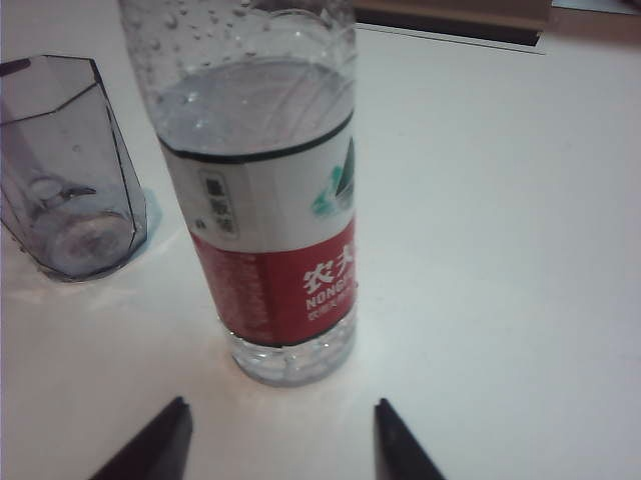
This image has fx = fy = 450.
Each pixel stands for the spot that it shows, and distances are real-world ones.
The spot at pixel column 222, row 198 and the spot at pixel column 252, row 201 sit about 1 centimetre from each other.
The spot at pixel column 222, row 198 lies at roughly 13 centimetres from the camera.
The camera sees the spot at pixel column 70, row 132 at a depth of 21 centimetres.
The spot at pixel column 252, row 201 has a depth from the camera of 13 centimetres.
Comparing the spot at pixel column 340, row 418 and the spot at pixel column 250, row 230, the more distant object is the spot at pixel column 340, row 418.
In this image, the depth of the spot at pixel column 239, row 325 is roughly 18 centimetres.
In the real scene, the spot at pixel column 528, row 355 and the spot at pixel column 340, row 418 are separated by 9 centimetres, point to point.
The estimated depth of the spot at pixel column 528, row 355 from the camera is 22 centimetres.
